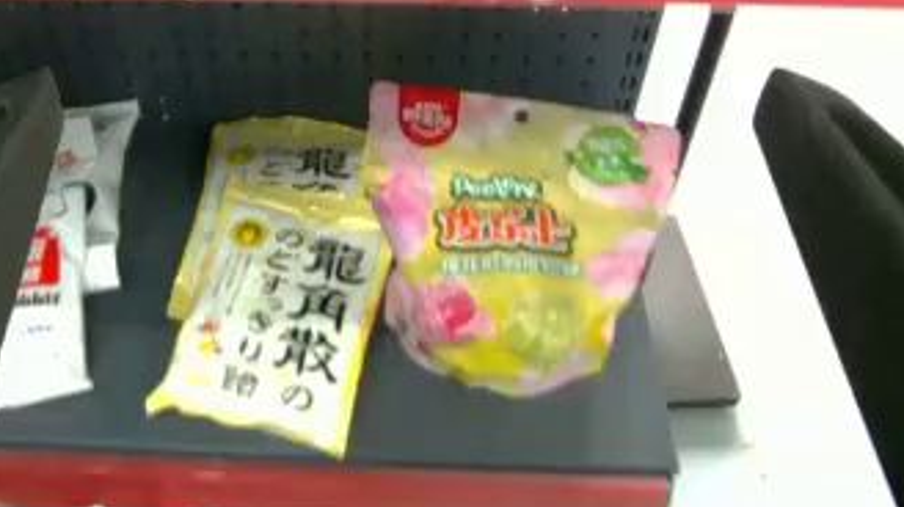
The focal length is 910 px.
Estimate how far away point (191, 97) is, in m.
0.765
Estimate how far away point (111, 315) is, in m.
0.651
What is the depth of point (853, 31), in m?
1.575
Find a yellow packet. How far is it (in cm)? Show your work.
Position in the image: (271, 340)
Edge pixels: (198, 292), (367, 332)
Size in pixels = √((367 − 198)² + (332 − 292)²) = 174 px
Physical size ≈ 12.0 cm
Distance from the camera = focal length × physical size / size in pixels = 910 × 12.0 / 174 = 62.8 cm
